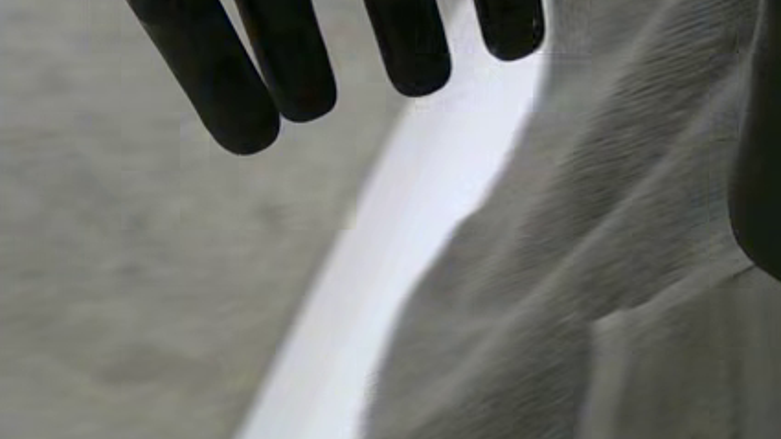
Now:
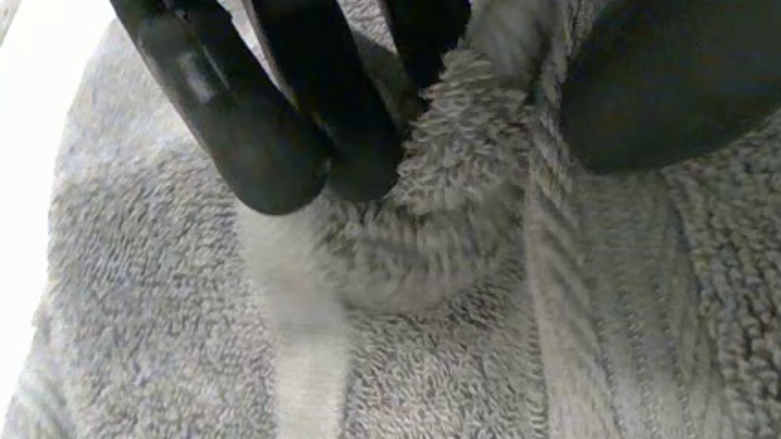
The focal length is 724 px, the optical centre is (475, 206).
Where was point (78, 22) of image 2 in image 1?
[377, 263]
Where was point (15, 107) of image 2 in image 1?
[324, 329]
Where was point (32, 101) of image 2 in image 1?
[337, 326]
